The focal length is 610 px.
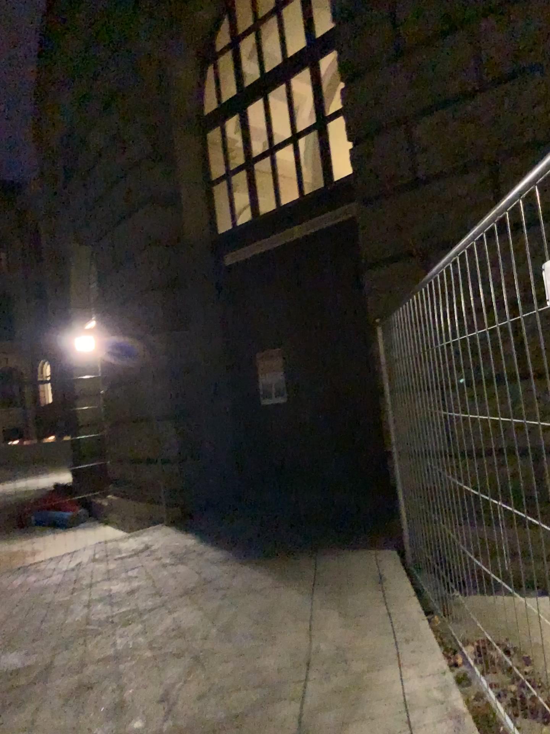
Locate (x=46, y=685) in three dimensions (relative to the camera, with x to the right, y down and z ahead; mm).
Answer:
(-1143, 1635, 3068)

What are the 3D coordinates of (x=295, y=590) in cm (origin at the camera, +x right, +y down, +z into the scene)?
(14, 149, 395)

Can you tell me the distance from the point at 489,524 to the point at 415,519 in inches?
65.4

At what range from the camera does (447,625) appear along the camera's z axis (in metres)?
2.90

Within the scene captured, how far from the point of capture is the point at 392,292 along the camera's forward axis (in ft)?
15.5

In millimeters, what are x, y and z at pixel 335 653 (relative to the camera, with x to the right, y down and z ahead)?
(304, 1455, 3023)

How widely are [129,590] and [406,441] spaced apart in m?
2.28

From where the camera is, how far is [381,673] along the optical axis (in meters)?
2.77

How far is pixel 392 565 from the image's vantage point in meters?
4.21

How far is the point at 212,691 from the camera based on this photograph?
9.16ft

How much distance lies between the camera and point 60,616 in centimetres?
408

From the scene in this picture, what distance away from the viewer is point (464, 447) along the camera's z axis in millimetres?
2328

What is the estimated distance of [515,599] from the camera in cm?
197

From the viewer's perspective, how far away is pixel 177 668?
121 inches
